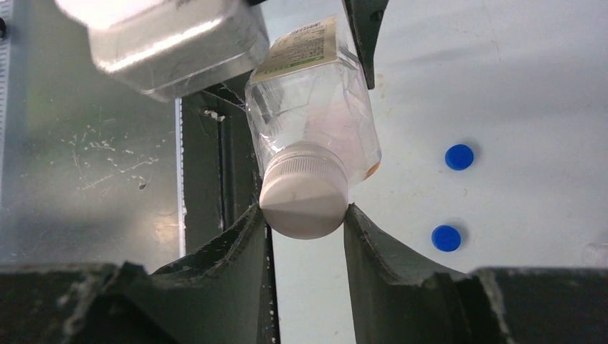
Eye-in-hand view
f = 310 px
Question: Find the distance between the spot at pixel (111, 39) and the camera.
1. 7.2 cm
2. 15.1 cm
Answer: 1

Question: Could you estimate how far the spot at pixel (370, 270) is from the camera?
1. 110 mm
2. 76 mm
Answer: 2

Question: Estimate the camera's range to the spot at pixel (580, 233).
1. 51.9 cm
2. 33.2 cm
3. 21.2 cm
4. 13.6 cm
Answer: 2

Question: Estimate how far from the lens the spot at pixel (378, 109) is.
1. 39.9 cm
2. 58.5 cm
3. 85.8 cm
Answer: 1

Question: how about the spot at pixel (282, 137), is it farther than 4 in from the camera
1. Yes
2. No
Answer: 1

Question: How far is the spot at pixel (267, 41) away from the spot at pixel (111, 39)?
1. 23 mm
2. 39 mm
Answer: 2

